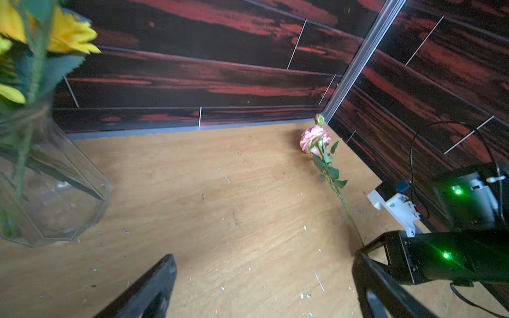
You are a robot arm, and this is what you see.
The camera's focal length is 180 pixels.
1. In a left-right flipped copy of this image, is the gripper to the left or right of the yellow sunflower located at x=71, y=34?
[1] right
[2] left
[2]
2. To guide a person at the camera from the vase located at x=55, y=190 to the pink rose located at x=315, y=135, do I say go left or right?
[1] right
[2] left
[1]
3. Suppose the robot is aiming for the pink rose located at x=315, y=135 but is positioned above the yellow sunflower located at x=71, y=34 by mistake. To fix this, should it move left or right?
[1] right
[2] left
[1]
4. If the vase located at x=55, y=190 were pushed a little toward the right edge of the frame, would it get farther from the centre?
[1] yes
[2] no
[2]
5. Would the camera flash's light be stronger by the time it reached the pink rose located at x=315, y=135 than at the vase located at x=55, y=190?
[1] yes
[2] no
[2]
